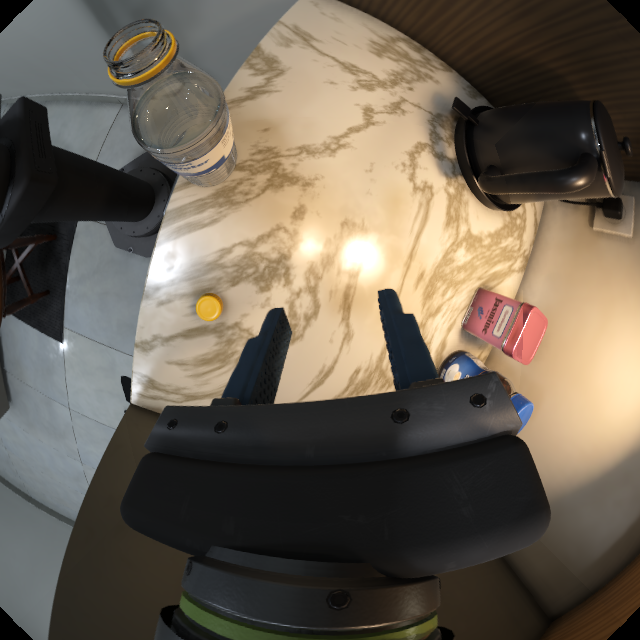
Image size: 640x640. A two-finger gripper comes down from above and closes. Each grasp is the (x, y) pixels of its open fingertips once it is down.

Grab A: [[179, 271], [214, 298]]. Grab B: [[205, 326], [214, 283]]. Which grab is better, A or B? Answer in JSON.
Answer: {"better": "B", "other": "finger_hits_object"}

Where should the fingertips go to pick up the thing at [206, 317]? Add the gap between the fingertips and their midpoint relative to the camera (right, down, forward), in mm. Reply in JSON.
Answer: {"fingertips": [[191, 294], [228, 317]], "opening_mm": 52, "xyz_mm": [-127, -17, 280]}

